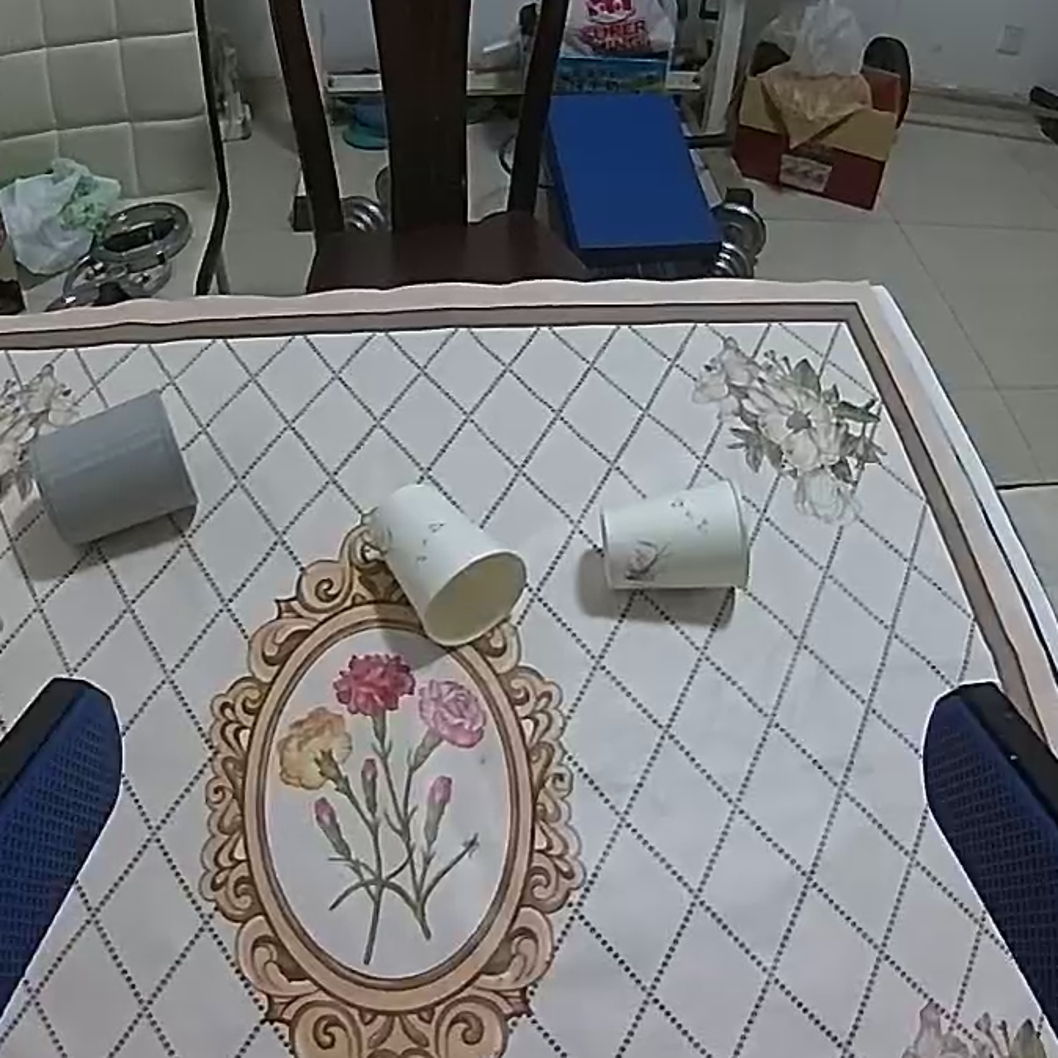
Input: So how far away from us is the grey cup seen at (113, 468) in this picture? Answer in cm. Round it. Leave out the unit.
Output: 59
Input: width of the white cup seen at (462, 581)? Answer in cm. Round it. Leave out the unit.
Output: 6
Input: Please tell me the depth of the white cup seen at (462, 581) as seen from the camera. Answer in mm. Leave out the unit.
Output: 557
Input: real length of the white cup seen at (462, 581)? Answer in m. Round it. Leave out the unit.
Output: 0.10
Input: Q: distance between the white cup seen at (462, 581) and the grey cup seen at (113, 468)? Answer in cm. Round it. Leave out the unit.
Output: 24
